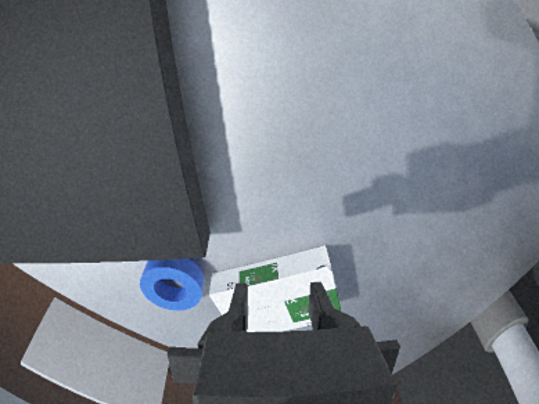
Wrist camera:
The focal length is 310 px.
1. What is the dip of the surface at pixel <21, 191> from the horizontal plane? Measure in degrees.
0
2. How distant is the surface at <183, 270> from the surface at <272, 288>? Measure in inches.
3.1
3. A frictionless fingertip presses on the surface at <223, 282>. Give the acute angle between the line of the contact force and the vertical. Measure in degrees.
90
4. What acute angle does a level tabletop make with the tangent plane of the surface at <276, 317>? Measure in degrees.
0
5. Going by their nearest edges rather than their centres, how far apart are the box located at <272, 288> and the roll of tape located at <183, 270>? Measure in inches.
0.4
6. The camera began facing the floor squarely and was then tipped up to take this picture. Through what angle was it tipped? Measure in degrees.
31
